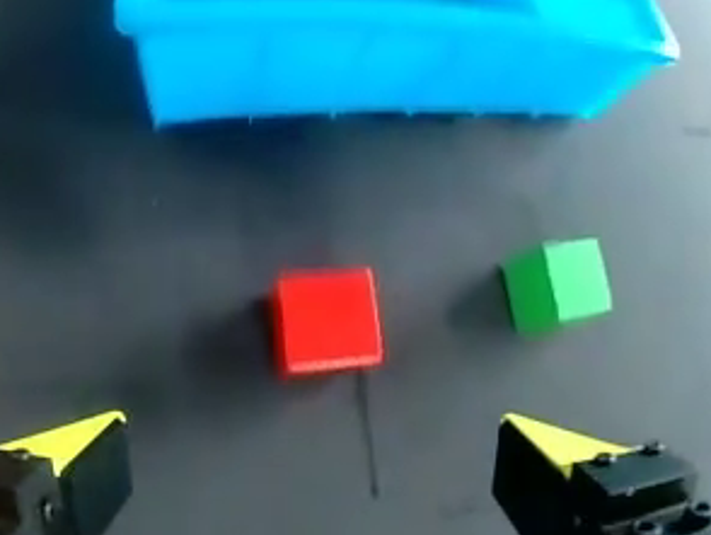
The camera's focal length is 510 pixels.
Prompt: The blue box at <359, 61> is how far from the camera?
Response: Close to 16.9 centimetres.

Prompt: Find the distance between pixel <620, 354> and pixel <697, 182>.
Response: Roughly 13.7 centimetres in a straight line.

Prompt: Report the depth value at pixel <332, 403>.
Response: Its depth is about 17.6 centimetres.

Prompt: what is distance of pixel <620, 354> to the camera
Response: 21.4 centimetres, roughly.

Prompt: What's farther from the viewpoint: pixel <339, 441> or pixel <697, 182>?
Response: I'd go with pixel <697, 182>.

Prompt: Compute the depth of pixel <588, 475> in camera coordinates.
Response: It's roughly 6.8 centimetres from the lens.

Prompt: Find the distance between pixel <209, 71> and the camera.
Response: Approximately 15.8 centimetres.

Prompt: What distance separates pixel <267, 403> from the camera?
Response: That's 17.1 centimetres.

